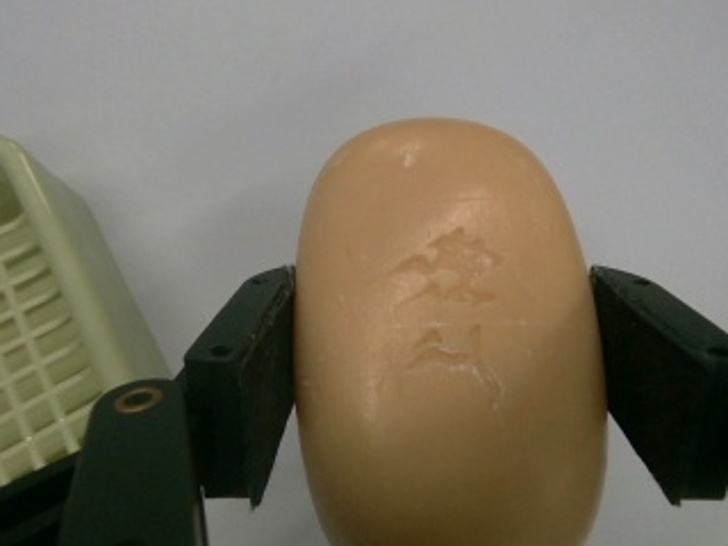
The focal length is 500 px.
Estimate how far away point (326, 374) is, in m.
0.08
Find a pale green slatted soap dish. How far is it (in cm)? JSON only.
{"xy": [30, 337], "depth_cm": 14.4}
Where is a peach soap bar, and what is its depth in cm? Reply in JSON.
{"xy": [449, 387], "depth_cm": 7.6}
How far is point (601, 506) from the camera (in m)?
0.15
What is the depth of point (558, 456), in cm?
7.8
